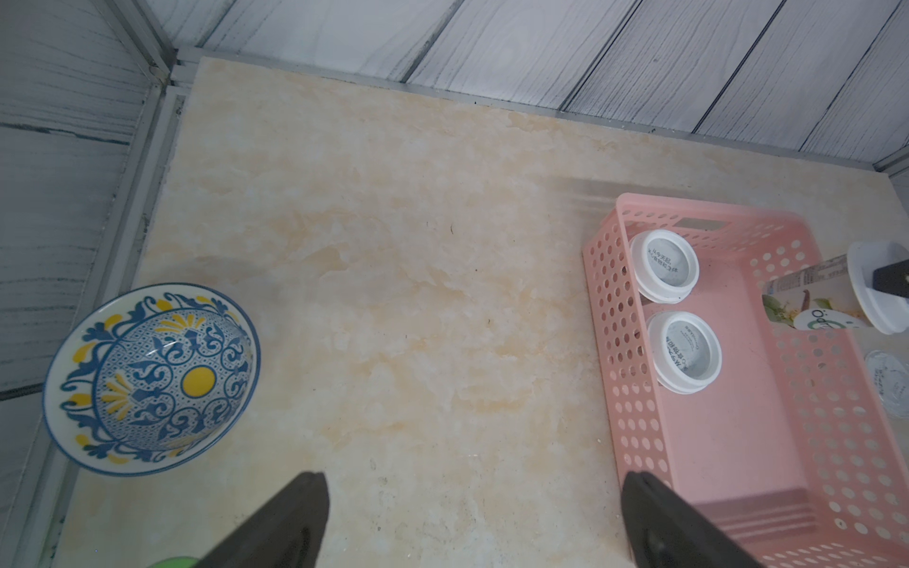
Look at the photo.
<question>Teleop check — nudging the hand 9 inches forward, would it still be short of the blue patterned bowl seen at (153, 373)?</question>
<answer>No</answer>
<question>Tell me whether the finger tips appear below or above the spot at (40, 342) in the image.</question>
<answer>Below</answer>
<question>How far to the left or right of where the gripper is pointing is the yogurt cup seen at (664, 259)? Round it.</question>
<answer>Right 8 inches</answer>
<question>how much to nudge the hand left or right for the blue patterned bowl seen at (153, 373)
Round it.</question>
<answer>Left 10 inches</answer>
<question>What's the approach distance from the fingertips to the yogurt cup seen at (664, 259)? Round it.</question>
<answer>9 inches</answer>
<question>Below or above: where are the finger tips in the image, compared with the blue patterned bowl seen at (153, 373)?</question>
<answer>Below</answer>
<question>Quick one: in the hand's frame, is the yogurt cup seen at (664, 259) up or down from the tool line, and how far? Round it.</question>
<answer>Down 1 inch</answer>
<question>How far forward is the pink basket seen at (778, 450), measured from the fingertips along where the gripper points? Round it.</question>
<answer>7 inches</answer>
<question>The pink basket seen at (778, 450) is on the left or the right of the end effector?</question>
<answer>Right</answer>
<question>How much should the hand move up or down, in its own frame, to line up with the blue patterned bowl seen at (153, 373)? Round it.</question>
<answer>Down 3 inches</answer>
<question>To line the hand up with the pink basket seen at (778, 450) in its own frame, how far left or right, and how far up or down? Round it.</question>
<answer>Right 14 inches, down 8 inches</answer>
